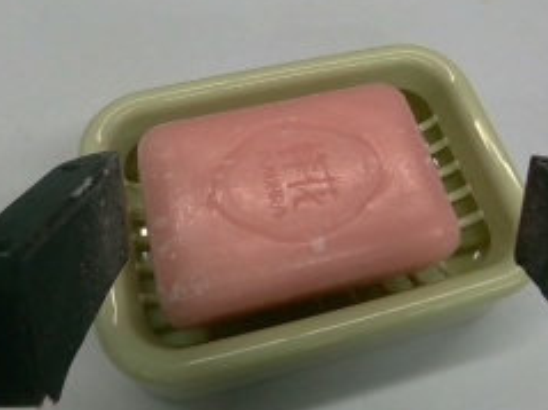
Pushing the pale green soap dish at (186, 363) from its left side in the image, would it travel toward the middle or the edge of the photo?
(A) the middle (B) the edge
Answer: A
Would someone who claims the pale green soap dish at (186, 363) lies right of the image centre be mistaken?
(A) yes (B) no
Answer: A
